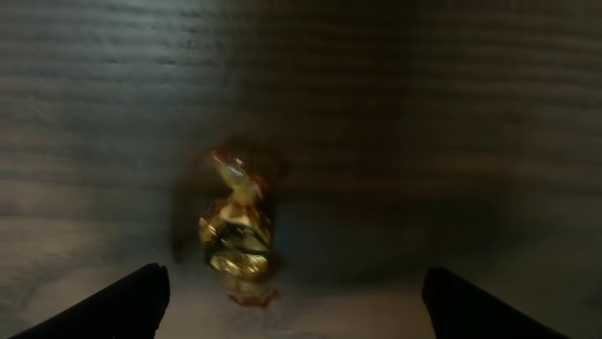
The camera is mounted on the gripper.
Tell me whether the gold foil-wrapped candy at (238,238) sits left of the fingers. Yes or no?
Yes

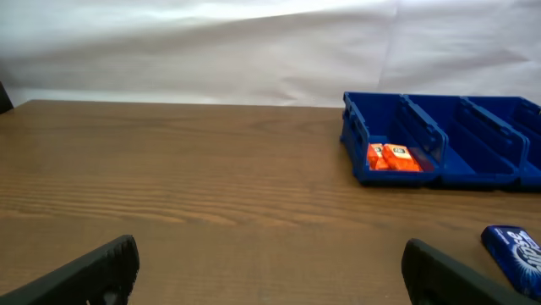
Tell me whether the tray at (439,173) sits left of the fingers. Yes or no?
No

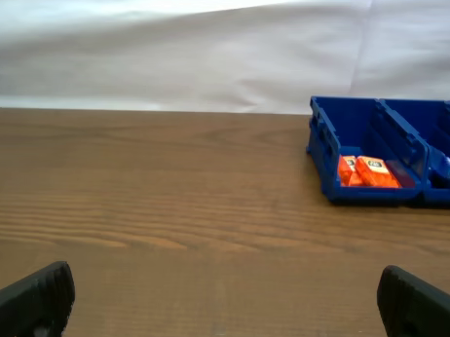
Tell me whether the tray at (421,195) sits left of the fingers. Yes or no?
No

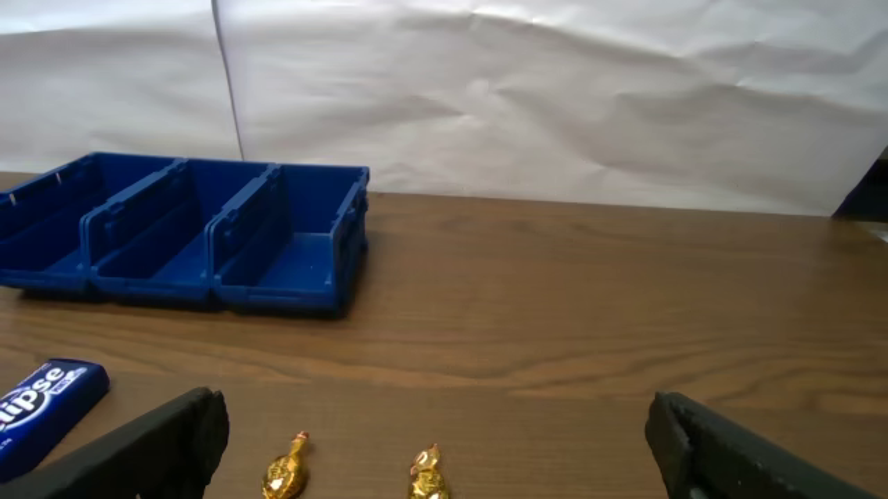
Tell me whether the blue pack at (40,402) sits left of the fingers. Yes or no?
Yes

